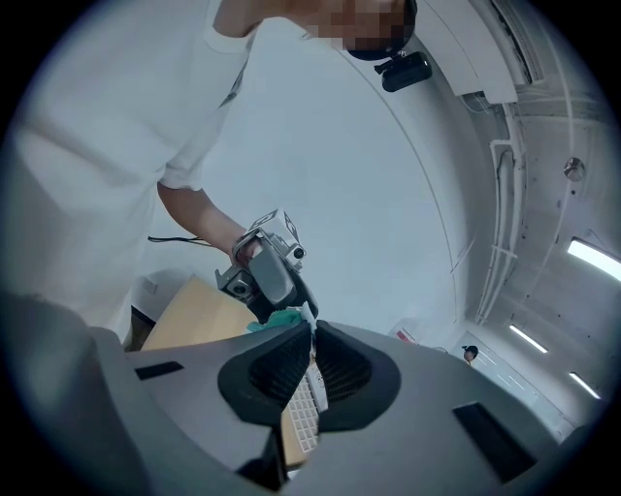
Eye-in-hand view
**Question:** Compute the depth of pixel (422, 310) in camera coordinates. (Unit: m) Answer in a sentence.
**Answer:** It's about 1.554 m away.

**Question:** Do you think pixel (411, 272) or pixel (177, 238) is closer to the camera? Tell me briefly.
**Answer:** Pixel (177, 238), it seems.

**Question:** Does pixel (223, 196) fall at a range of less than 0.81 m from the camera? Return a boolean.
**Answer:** true

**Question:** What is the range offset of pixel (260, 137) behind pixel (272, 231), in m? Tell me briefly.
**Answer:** Approximately 0.326 m.

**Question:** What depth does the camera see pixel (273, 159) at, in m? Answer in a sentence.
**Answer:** It's 0.607 m away.

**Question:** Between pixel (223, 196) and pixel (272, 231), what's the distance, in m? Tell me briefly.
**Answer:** 0.552 m

